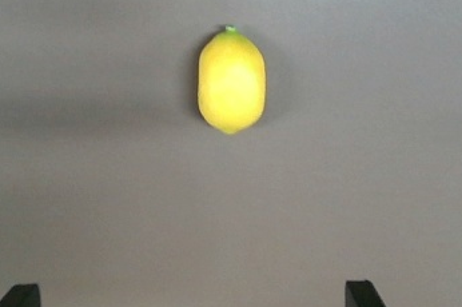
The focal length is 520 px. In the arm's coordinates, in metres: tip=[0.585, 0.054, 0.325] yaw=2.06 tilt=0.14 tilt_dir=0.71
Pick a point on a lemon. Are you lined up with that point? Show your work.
Lemon: at (233, 83)
Spot straight below the gripper: (201, 89)
Gap right in the picture ~ 0.026 m
Gap up in the picture ~ 0.008 m
Picture right, in the arm's axes = (cos(yaw), sin(yaw)) = (cos(2.06), sin(2.06)) = (-0.470, 0.883)
Picture up, in the arm's axes = (-sin(yaw), cos(yaw)) = (-0.883, -0.470)
Move = gap right * picture right + gap up * picture up = 0.026 * (-0.470, 0.883) + 0.008 * (-0.883, -0.470) = (-0.019, 0.019) m
Target = tip + move = (0.585, 0.054) + (-0.019, 0.019) = (0.566, 0.073) m
Distance to move = sqrt((-0.019)**2 + 0.019**2) = 0.027 m
Lined up (within 0.02 m)? 0.027 >= 0.02, so no
